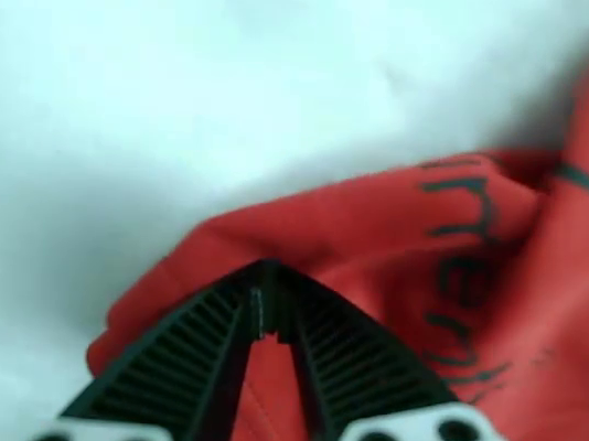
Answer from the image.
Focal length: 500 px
Can you tell how far point (458, 272) is from the camera?
a: 228 millimetres
b: 125 millimetres
c: 415 millimetres
b
Checking: how far is point (163, 181) from my camera right now?
a: 50 millimetres
b: 109 millimetres
b
Tell me the distance from the viewpoint to point (102, 271).
a: 203 millimetres
b: 353 millimetres
c: 615 millimetres
d: 117 millimetres
d
